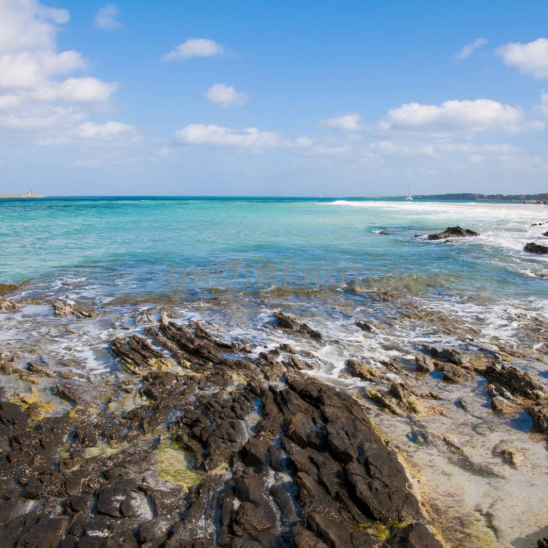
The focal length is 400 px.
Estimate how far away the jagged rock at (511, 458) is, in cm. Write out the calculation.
Endpoints: (501, 457), (524, 457)
Physical span ≈ 33.3 cm
Apparent span = 524 - 501 = 23 px
Depth = focal length × physical span / apparent span = 400 × 33.3 / 23 = 579.1 cm
